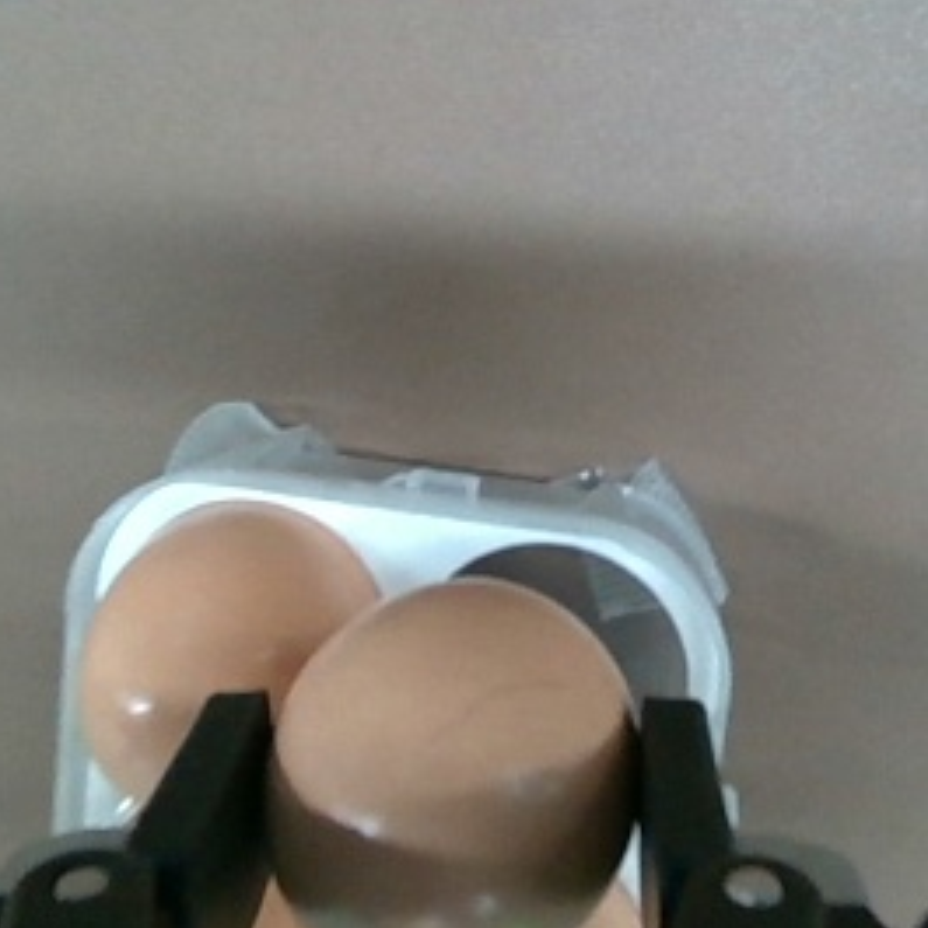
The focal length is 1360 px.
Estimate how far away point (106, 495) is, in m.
0.24
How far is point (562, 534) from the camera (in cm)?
19.8
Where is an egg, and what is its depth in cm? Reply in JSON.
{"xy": [453, 758], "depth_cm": 13.7}
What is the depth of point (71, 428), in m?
0.24
